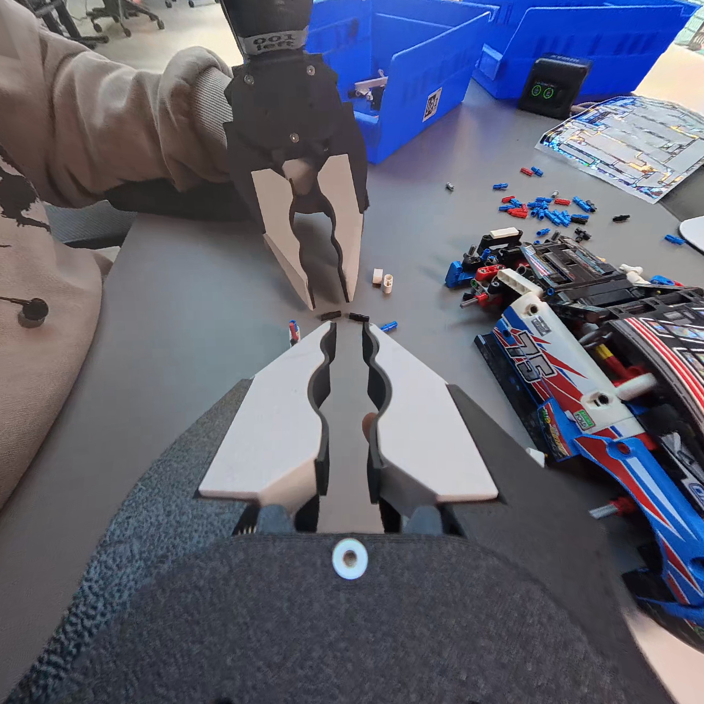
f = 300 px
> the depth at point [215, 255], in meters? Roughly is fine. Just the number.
0.28
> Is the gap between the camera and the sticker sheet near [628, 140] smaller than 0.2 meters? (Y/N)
N
